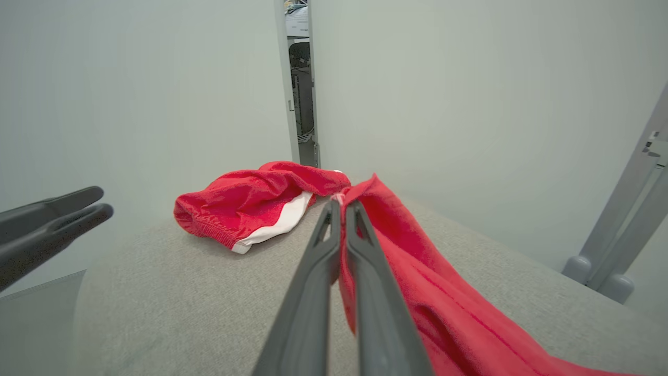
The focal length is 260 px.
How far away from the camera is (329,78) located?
3.189 feet

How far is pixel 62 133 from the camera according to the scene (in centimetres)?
58.1

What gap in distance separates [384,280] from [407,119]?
73.5cm

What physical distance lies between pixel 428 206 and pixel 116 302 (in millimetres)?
725

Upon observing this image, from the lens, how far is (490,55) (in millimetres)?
529

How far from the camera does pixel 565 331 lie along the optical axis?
0.775 feet

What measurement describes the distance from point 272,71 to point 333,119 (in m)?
0.319

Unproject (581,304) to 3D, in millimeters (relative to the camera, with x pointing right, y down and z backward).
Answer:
(267, 126, -267)

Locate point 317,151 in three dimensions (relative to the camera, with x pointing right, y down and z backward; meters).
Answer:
(-0.077, -0.167, -1.209)

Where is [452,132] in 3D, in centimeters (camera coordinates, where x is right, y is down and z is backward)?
(29.7, -13.5, -64.5)

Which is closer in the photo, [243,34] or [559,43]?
[559,43]

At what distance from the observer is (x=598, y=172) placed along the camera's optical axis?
442 mm

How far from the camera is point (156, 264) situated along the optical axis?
1.140 ft

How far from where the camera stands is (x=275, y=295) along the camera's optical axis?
285mm

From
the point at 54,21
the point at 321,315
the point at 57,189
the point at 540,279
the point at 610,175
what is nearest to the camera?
the point at 321,315

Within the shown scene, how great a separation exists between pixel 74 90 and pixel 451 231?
0.843 m

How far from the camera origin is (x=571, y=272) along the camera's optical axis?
0.516 meters

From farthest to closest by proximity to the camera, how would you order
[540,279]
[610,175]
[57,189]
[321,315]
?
[57,189] > [610,175] > [540,279] > [321,315]

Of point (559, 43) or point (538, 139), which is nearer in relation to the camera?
point (559, 43)

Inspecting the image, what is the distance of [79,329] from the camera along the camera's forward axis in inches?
11.10

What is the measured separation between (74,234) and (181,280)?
19.4 centimetres

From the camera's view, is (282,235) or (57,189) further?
(57,189)

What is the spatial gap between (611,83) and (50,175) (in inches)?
46.10
